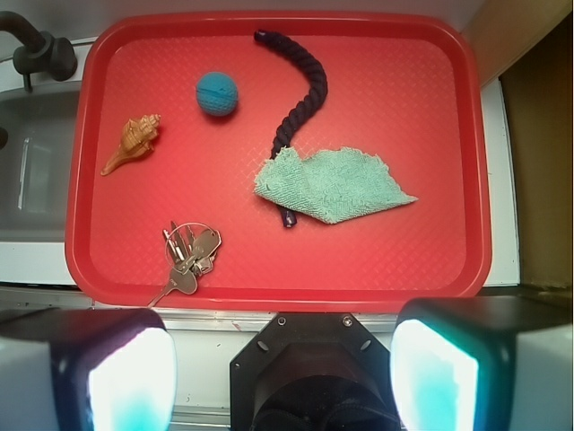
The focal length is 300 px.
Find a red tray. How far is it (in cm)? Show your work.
Location: (277, 296)
Edge pixels: (73, 159), (485, 163)
Apparent size = sqrt((485 - 73)^2 + (163 - 159)^2) = 412 px
Real size: about 41.9 cm
Depth = focal length * real size / apparent size = 300 * 41.9 / 412 = 30.5 cm
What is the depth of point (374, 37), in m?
0.315
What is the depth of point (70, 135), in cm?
32.4
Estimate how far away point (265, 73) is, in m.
0.312
